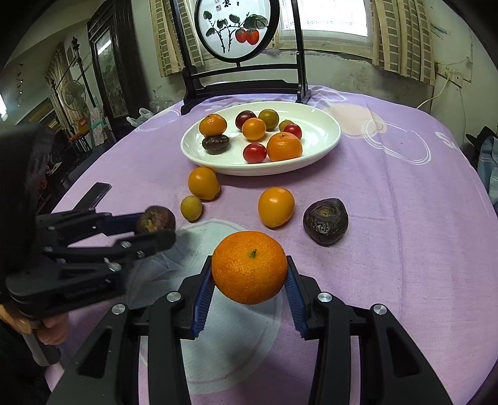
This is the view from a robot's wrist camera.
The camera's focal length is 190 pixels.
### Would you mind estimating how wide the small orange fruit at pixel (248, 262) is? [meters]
0.042 meters

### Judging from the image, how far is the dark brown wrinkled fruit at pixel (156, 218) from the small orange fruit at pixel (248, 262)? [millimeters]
102 millimeters

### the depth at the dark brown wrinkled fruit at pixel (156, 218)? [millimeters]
154 millimeters

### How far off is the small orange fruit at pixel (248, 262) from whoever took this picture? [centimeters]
9.5 centimeters

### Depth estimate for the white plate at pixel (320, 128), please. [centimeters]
29.3 centimeters

